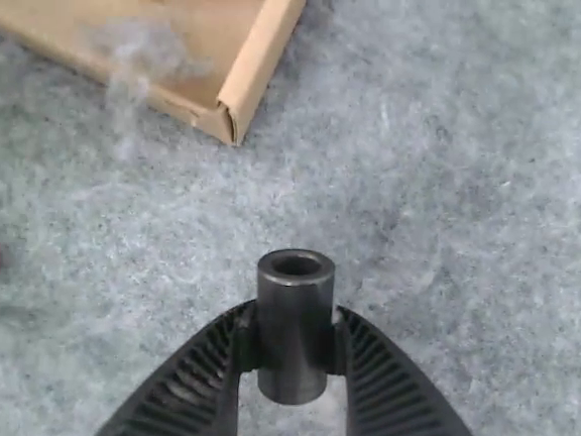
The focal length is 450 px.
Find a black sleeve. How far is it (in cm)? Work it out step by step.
Position in the image: (294, 318)
Edge pixels: (296, 248), (296, 404)
Span in pixels = 404 − 248 = 156 px
Physical span ≈ 4.1 cm
Depth = focal length × physical span / span in pixels = 450 × 4.1 / 156 = 11.8 cm
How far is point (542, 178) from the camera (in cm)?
16.1
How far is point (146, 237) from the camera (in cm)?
14.8
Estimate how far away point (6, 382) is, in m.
0.141
